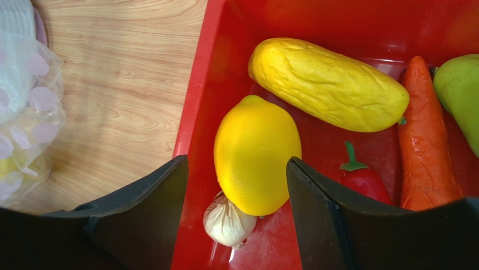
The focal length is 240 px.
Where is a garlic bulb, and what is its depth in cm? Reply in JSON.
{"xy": [228, 222], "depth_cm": 18.6}
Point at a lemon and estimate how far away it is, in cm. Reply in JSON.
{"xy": [257, 155], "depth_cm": 16.1}
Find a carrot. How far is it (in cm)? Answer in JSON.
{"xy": [424, 135], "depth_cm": 15.8}
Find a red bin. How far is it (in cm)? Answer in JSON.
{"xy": [194, 112], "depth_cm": 16.7}
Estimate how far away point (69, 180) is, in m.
0.325
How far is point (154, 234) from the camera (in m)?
0.093
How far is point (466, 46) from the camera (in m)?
0.149
